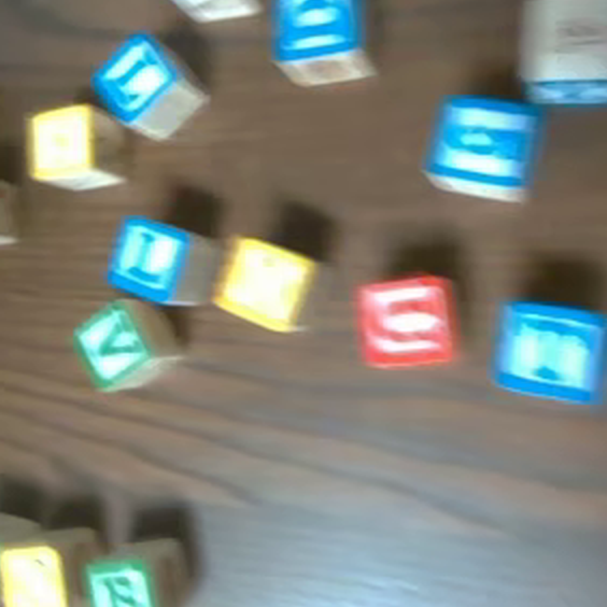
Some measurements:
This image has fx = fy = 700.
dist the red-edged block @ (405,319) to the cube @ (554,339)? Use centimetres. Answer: My estimate is 5.0 centimeters.
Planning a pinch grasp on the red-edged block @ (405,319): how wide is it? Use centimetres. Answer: roughly 3.3 centimeters
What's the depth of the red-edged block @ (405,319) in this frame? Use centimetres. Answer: That's 25.3 centimeters.
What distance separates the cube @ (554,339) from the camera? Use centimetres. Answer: 23.5 centimeters, roughly.
